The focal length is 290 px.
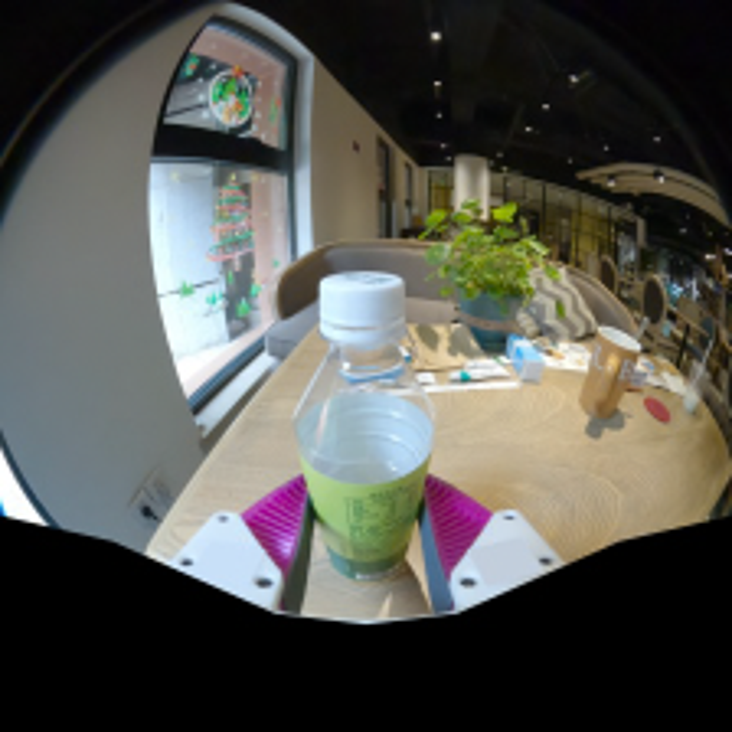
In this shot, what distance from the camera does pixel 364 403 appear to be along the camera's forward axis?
91 millimetres

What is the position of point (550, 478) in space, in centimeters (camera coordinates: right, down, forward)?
(20.8, 13.0, 25.5)

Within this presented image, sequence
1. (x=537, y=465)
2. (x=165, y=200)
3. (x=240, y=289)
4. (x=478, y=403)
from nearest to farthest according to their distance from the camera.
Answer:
(x=537, y=465), (x=478, y=403), (x=165, y=200), (x=240, y=289)

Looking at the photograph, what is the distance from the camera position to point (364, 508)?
98 millimetres

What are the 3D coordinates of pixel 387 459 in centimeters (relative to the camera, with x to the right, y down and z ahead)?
(0.6, 3.2, 9.1)

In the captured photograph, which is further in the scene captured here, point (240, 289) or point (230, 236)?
point (240, 289)

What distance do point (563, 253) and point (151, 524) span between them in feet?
23.365

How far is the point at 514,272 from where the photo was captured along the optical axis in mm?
450

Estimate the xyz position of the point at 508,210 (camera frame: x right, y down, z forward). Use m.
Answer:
(0.254, -0.278, 0.415)

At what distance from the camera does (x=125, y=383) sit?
521 millimetres

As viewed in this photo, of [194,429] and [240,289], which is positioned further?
[240,289]

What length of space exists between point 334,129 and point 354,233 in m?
1.067

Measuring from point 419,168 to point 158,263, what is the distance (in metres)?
5.970

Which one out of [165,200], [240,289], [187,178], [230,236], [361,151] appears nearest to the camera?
[165,200]

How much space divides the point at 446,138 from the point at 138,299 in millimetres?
5136

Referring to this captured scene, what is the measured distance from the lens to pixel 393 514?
0.339 feet

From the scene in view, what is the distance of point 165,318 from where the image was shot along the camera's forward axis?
820 millimetres

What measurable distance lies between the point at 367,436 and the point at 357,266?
1.532 m

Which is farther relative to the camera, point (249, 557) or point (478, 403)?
point (478, 403)

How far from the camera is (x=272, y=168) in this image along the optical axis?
1.257 metres

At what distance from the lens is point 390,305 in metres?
0.084

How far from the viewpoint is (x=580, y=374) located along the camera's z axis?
45.5cm

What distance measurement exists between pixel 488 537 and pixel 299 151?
78.17 inches
